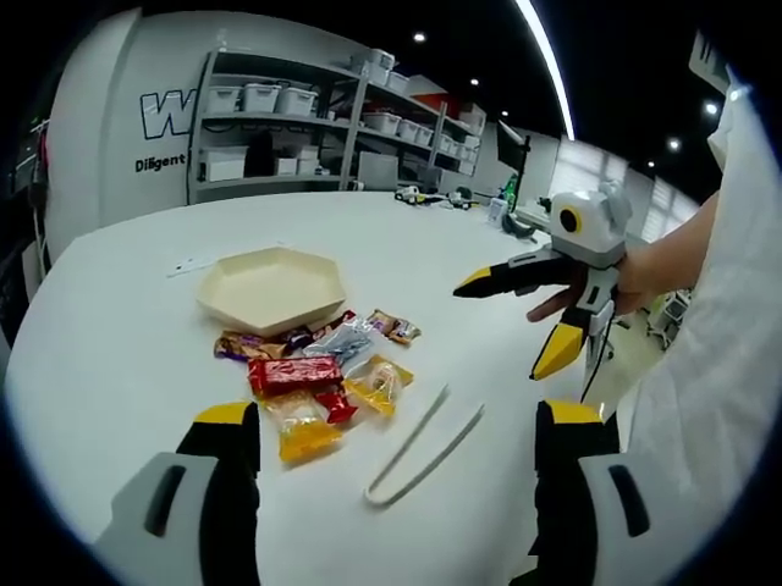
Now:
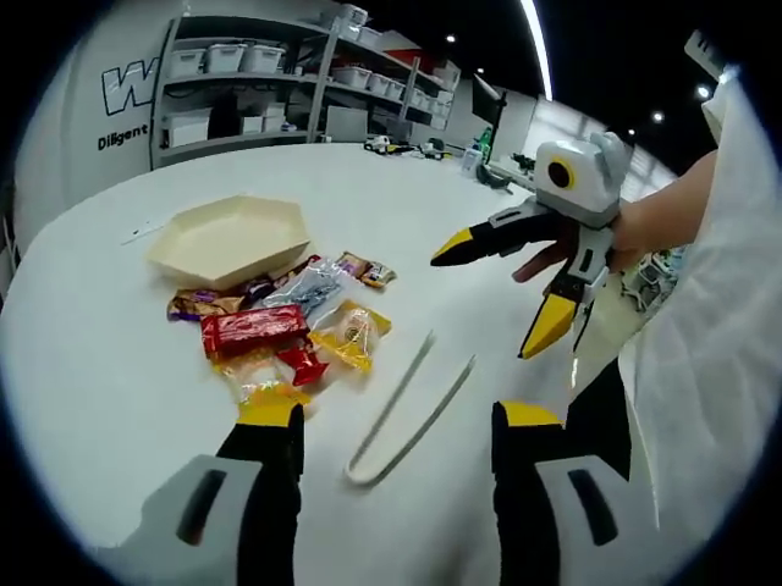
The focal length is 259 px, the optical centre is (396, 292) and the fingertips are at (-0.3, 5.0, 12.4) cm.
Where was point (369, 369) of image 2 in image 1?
[392, 413]
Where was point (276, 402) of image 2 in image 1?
[313, 435]
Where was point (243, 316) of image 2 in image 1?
[287, 363]
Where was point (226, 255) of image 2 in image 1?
[270, 306]
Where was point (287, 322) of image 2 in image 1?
[325, 371]
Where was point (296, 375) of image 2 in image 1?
[330, 414]
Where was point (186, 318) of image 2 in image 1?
[232, 357]
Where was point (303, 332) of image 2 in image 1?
[338, 380]
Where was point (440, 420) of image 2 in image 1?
[451, 457]
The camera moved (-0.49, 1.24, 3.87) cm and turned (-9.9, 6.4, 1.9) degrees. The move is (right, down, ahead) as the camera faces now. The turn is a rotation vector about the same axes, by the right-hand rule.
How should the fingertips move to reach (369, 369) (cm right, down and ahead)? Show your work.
Same point in image 1: (392, 413)
Lens distortion: small
With the camera's turn undone = (392, 413) rotated by (9.9, -6.4, -1.9) degrees = (367, 363)
Disparity in y = 363 - 369 = -6 px, too small to triangulate
Depth by eye ≈ 18.0 cm
Right of the camera ≈ -1.9 cm
Down from the camera ≈ 5.5 cm
From the fingertips = (right, down, depth) - fingertips = (-1.9, 5.5, 18.0) - (-0.3, 5.0, 12.4) = (-1.6, 0.5, 5.6) cm
Between the fingers? no
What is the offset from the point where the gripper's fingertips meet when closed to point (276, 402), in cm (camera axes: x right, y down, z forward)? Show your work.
Same point in image 1: (313, 435)
Lens distortion: too large to triangulate
Depth by eye ≈ 13.9 cm
Right of the camera ≈ -7.5 cm
Down from the camera ≈ 6.9 cm
From the fingertips = (right, down, depth) - fingertips = (-7.5, 6.9, 13.9) - (-0.3, 5.0, 12.4) = (-7.2, 1.9, 1.5) cm
Between the fingers? no
